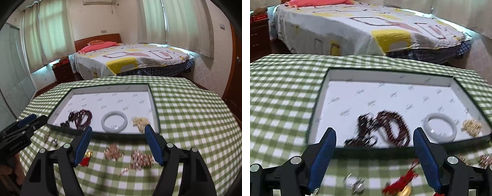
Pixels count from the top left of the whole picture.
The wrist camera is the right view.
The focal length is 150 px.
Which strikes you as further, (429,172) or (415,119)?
(415,119)

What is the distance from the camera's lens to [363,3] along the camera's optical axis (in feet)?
7.621

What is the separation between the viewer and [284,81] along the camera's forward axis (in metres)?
0.331

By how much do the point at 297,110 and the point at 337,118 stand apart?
0.081 metres

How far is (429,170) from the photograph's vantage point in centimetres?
7.8

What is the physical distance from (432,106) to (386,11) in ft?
4.294

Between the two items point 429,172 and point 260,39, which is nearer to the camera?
point 429,172

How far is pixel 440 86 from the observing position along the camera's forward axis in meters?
0.382

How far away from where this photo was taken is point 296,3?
1.496m

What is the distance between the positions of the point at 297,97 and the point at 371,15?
83.3cm

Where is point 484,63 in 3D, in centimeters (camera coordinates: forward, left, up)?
(133.3, -128.3, 38.6)

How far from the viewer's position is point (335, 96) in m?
0.304

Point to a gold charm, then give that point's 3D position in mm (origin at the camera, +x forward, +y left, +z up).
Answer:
(400, 187), at (164, -36, -113)

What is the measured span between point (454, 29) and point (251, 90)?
1657 mm

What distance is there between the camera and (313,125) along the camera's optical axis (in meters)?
0.213

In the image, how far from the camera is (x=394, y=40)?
0.569 metres

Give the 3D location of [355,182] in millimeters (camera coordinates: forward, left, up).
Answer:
(173, 21, -109)

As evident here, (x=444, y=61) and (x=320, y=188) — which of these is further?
(x=444, y=61)
